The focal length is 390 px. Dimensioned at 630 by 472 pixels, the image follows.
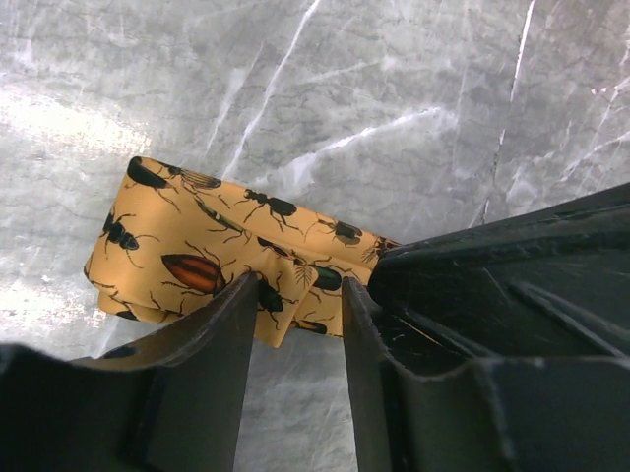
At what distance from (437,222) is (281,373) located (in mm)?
108

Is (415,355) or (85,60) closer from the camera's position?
(415,355)

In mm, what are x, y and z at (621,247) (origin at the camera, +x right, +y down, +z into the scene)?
(59, 2, 72)

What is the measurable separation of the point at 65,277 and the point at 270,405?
0.099 metres

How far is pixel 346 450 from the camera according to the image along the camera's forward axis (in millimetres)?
194

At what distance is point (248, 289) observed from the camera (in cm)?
13.2

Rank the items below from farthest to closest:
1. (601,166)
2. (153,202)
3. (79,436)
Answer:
(601,166), (153,202), (79,436)

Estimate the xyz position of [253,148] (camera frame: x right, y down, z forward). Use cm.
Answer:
(-2.4, -3.6, 15.7)

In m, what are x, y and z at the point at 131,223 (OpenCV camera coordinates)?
(-0.055, -0.004, 0.116)

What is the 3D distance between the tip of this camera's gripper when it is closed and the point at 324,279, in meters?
0.020

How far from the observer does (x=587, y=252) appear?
0.076m

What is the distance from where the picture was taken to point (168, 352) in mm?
75

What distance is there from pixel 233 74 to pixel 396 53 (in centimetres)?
7.8

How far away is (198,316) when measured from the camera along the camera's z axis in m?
0.099

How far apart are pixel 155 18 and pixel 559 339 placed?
6.26 inches

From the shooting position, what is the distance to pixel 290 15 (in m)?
0.156

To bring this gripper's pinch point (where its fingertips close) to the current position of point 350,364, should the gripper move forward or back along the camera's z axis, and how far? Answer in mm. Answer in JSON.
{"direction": "back", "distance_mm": 32}

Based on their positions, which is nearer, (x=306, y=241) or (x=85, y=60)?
(x=85, y=60)

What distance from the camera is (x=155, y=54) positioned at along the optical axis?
0.138 meters

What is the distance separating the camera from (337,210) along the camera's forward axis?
0.175 m

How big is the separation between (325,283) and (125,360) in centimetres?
10.7

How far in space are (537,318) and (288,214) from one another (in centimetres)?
10.2

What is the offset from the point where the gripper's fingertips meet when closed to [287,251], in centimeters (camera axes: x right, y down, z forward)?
(-0.5, -1.2, 1.0)

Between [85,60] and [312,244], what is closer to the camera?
[85,60]

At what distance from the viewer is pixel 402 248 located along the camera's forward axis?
0.104m

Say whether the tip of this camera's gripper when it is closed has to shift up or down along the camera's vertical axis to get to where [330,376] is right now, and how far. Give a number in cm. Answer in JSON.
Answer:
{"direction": "down", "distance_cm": 4.8}

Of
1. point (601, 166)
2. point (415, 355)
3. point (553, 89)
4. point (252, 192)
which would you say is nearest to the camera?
point (415, 355)
